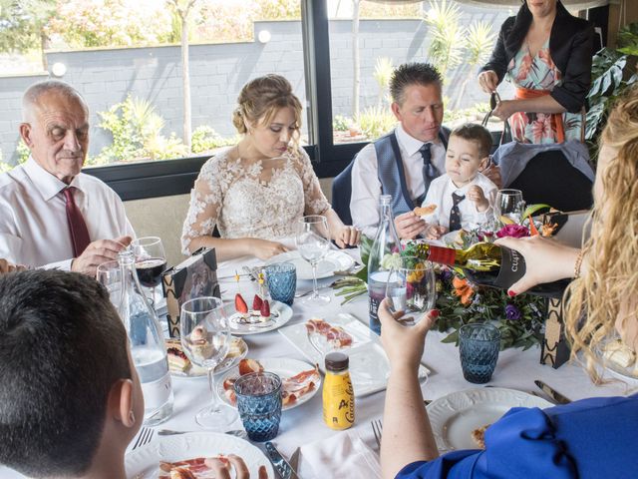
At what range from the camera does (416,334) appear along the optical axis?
3.39 feet

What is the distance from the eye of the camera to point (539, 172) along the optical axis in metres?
3.23

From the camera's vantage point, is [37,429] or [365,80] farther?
[365,80]

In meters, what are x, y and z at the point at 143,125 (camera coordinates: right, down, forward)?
(-1.06, -0.69, 3.39)

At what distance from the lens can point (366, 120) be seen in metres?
3.95

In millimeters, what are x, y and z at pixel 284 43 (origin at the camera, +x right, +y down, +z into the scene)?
(-221, -1261, 3625)

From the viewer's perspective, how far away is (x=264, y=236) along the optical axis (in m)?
2.69

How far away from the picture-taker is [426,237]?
2.26m

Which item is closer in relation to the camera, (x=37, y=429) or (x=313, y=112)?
(x=37, y=429)

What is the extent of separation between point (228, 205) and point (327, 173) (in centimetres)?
137

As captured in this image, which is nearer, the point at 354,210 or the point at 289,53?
the point at 354,210

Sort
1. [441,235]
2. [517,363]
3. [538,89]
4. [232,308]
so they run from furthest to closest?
[538,89]
[441,235]
[232,308]
[517,363]

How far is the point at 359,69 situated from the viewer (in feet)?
12.6

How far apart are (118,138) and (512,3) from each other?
2.28m

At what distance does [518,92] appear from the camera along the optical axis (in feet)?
10.9

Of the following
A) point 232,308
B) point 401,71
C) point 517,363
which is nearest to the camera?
point 517,363

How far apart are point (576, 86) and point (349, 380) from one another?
273cm

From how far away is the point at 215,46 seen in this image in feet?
11.4

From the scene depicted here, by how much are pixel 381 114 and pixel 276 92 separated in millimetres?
1552

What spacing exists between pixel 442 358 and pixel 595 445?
0.71 m

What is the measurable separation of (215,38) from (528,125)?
6.45ft

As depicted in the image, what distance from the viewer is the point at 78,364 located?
2.52 feet

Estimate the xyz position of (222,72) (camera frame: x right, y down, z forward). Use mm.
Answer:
(-600, -1041, 3510)
